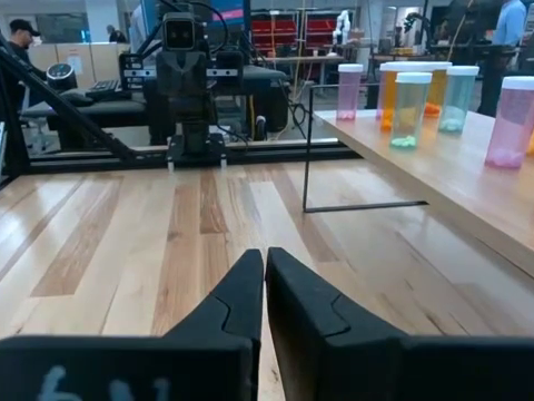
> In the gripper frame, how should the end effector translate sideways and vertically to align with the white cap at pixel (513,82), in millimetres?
178 millimetres right and 46 millimetres up
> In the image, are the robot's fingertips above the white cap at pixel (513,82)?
no
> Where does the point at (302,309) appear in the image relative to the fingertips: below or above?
below
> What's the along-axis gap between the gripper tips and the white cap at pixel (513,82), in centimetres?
15.6 centimetres
